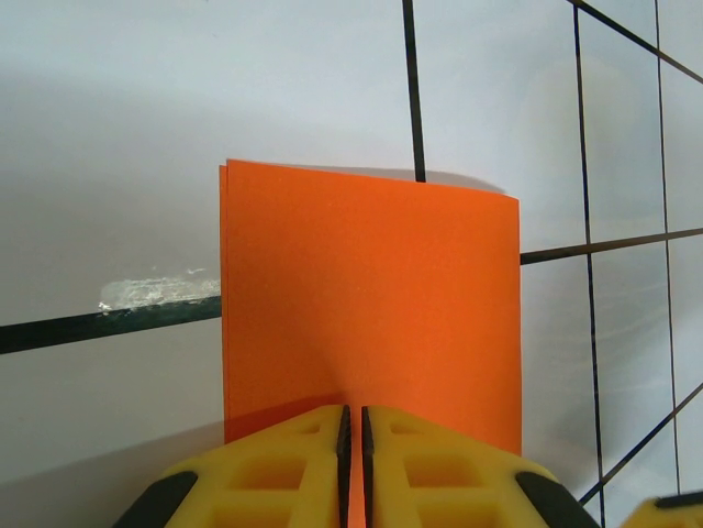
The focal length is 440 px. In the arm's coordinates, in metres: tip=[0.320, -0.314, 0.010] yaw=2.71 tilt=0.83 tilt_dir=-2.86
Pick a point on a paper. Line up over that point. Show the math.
Paper: pixel (369, 297)
Spot straight below the gripper: (343, 419)
Offset right in the image ≈ 0.007 m
Offset up in the image ≈ 0.028 m
Image right, in the arm's axes = (cos(yaw), sin(yaw)) = (cos(2.71), sin(2.71)) = (-0.908, 0.418)
Image up, in the arm's axes = (-sin(yaw), cos(yaw)) = (-0.418, -0.908)
Move = offset right × image right + offset up × image up = 0.007 × (-0.908, 0.418) + 0.028 × (-0.418, -0.908) = (-0.018, -0.022) m
New position = tip + move = (0.320, -0.314) + (-0.018, -0.022) = (0.302, -0.336) m
Length of the move = √((-0.018)² + (-0.022)²) = 0.028 m
Already lined up (within 0.02 m)? 0.028 ≥ 0.02, so no
